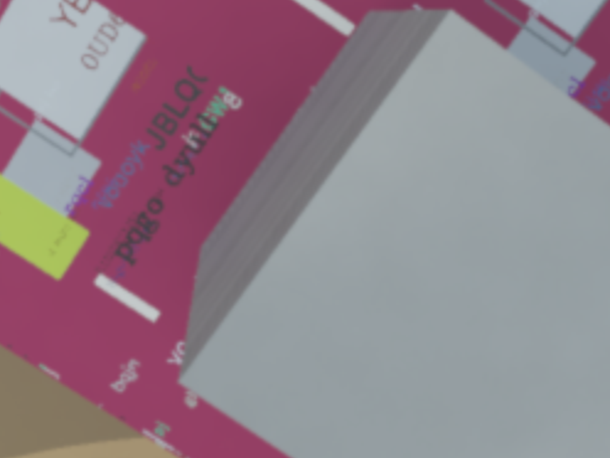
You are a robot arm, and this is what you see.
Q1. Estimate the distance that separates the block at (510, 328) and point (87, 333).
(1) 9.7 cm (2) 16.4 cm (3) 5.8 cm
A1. 1

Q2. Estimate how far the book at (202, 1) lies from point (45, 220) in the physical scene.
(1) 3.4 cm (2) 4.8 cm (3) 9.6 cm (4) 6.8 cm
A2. 2

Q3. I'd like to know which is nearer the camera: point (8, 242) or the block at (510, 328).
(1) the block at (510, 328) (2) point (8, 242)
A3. 1

